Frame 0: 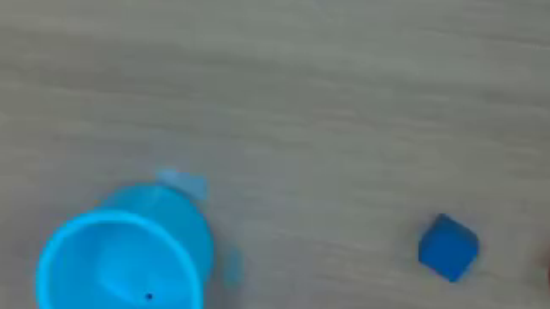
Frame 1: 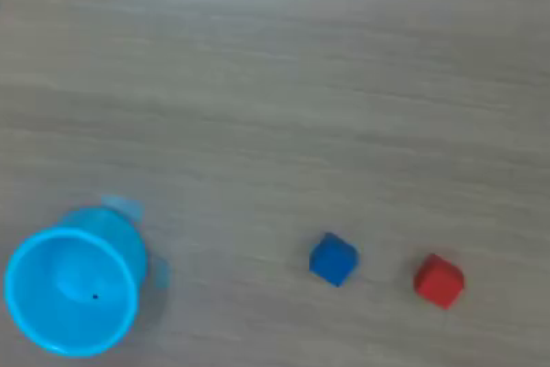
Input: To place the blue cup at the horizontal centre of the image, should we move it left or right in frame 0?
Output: right
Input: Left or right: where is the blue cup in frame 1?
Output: left
